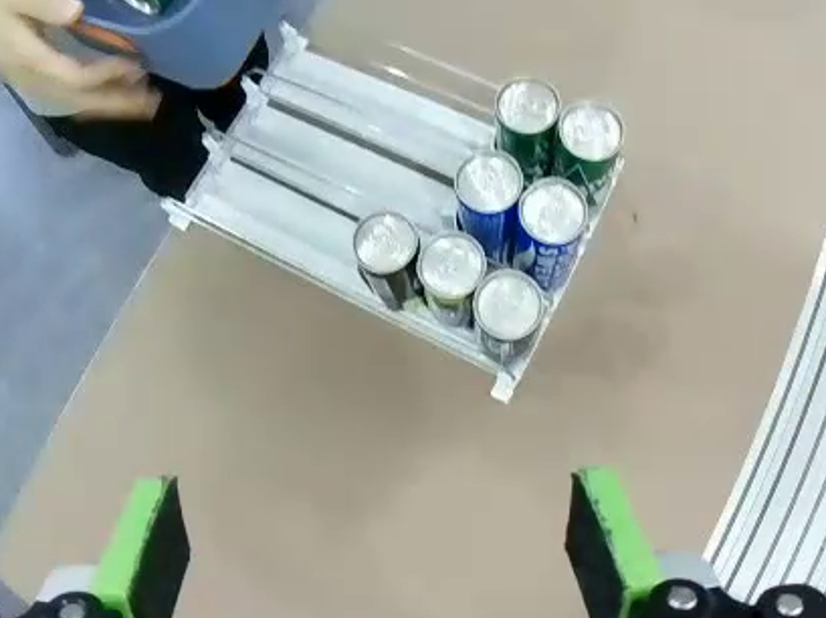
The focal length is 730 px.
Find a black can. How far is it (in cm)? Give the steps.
Pixel: (386, 243)
Opposite edges: (358, 261), (415, 261)
Span in pixels = 415 − 358 = 57 px
Actual span ≈ 4.3 cm
Distance = focal length × actual span / span in pixels = 730 × 4.3 / 57 = 55.1 cm
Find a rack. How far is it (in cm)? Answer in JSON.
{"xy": [332, 144], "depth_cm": 72.4}
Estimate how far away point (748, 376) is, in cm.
59.9
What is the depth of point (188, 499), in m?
0.639
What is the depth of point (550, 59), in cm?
72.3
